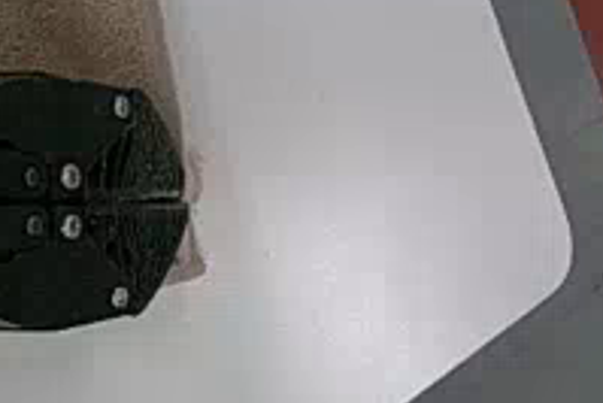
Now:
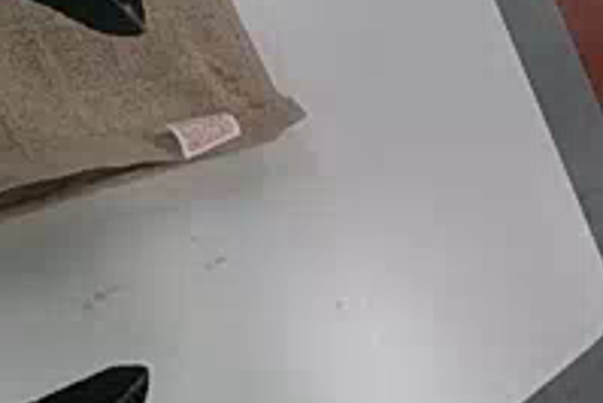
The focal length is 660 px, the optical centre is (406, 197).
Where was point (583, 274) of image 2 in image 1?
[541, 223]
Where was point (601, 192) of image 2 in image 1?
[581, 133]
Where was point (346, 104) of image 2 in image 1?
[281, 32]
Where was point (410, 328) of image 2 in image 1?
[345, 281]
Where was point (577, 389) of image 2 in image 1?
[546, 329]
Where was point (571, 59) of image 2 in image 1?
out of view
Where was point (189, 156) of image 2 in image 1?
moved
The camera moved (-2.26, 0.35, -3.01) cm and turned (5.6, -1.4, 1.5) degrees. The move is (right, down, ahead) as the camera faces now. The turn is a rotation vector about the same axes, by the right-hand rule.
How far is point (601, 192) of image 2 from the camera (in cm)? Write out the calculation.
In image 1: (581, 133)
Lens distortion: small
Corrected for the turn = (581, 133) rotated by (-5.6, 1.4, -1.5) degrees = (597, 193)
Disparity in x = 597 - 601 = -4 px, too small to triangulate
Estimated depth ~ 196.2 cm
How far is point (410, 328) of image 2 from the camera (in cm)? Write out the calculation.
In image 1: (345, 281)
Lens distortion: small
Corrected for the turn = (345, 281) rotated by (-5.6, 1.4, -1.5) degrees = (363, 349)
Disparity in x = 363 - 410 = -47 px
Pixels from centre = 363 - 406 = -43 px
Depth = (focal length * move right - pixels from centre * move ahead) / disparity = (660 * (-2.26) - (-43) * (-3.01)) / (-47) = (-1491.6 - 129.43) / (-47) = -1621.03 / (-47) = 34.5 cm
